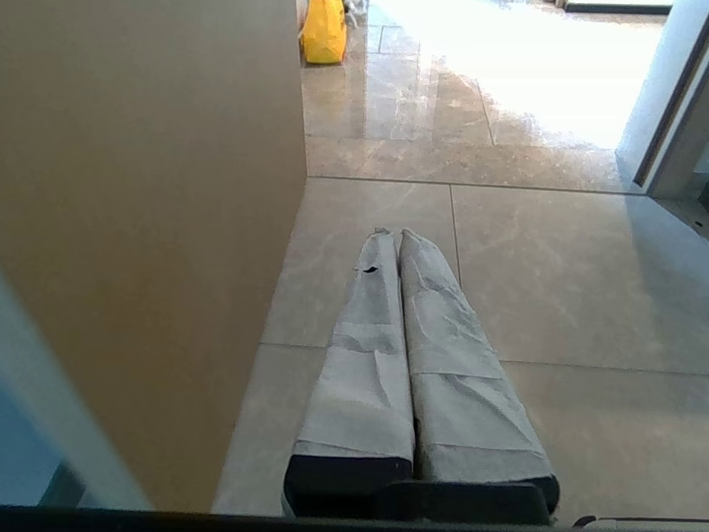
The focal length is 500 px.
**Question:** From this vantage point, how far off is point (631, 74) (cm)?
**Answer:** 206.6

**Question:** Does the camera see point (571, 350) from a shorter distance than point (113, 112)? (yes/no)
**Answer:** No.

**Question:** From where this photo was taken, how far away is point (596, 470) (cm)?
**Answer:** 77.6

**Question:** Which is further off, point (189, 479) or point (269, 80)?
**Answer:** point (269, 80)

